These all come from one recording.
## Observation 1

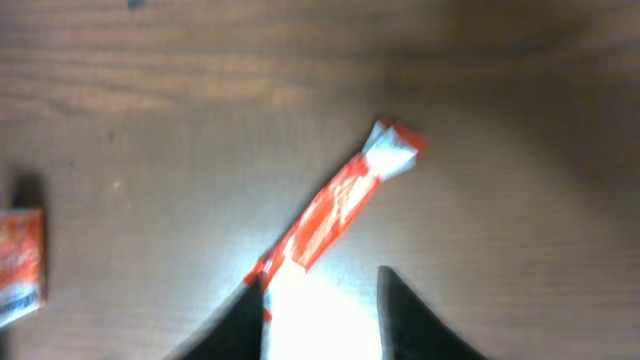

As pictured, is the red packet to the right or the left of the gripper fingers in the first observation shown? Left.
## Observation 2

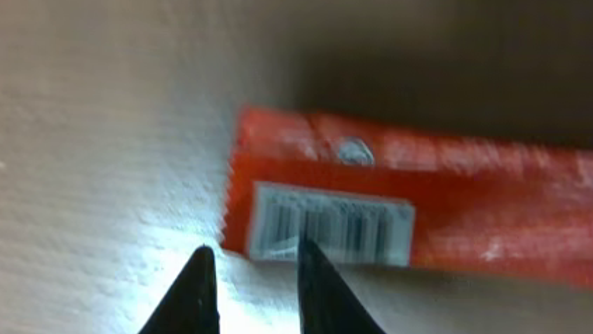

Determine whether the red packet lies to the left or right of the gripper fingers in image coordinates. Right.
